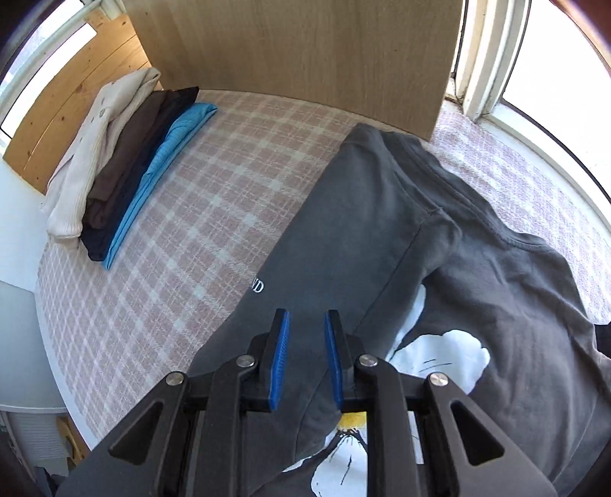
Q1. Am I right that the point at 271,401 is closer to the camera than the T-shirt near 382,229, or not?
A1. yes

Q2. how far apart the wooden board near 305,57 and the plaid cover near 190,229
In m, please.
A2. 0.213 m

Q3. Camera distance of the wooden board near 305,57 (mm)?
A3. 180 mm

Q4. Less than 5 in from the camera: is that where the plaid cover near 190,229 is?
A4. no

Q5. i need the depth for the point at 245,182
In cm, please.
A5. 21.1 cm

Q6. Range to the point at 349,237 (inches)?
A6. 6.7 in

